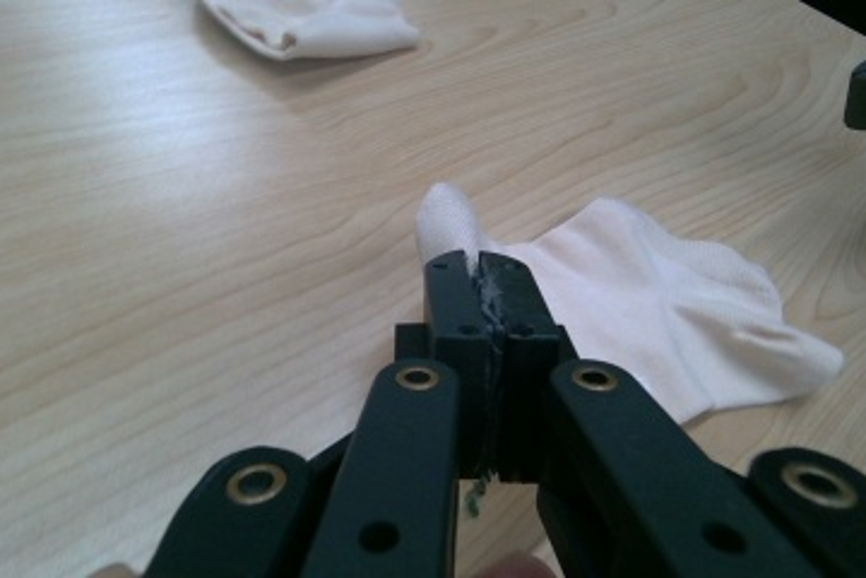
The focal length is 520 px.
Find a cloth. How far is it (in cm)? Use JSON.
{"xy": [294, 30], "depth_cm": 22.4}
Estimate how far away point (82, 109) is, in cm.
19.7
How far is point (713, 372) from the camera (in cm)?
17.1
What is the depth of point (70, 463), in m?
0.122
